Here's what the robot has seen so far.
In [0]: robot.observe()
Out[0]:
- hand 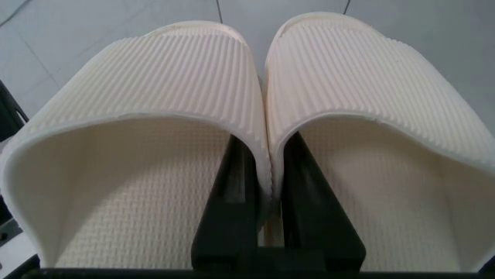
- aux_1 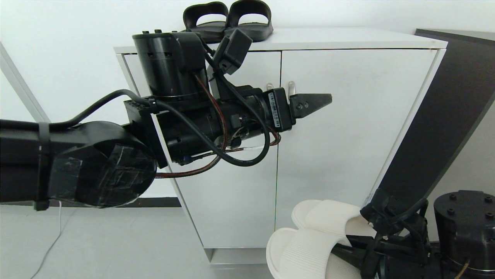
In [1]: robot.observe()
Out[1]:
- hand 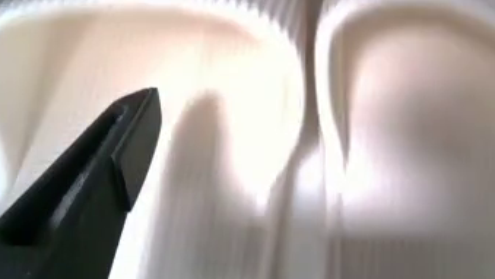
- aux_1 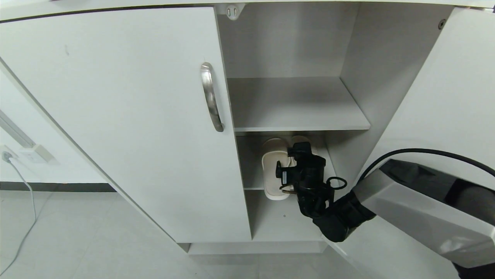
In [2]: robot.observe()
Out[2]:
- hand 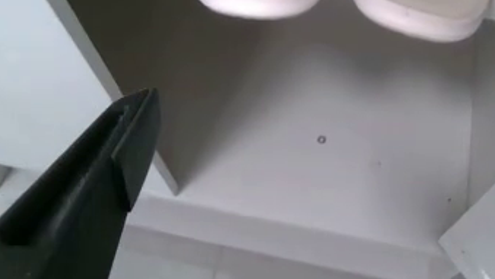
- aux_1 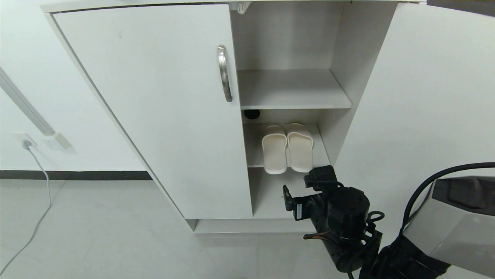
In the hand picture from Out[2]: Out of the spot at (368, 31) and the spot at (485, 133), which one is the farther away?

My answer is the spot at (368, 31).

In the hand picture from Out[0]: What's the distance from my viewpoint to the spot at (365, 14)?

That's 38.2 centimeters.

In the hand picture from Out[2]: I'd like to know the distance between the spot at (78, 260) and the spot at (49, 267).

It comes to 1.1 centimeters.

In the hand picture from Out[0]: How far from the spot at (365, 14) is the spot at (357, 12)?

I get 1.2 centimeters.

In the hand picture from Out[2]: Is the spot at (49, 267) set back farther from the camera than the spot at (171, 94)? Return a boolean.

false

